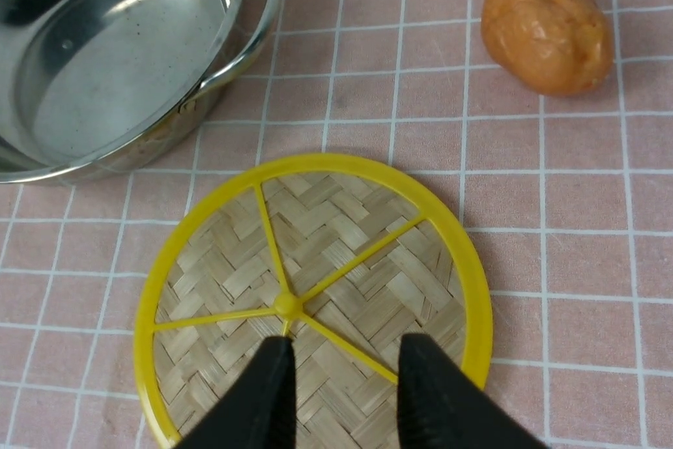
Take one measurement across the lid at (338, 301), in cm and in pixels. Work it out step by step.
Actual span ≈ 22.3 cm
Edges: (139, 301), (490, 301)
Span in the image = 490 - 139 = 351 px
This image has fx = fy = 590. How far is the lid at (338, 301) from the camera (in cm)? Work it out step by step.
Depth = focal length * actual span / span in the image = 590 * 22.3 / 351 = 37.5 cm
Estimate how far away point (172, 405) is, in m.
0.359
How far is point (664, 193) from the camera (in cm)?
34.8
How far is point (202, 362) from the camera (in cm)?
35.8
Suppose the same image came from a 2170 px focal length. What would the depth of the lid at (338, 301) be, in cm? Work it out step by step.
Depth = focal length * actual span / span in the image = 2170 * 22.3 / 351 = 137.9 cm
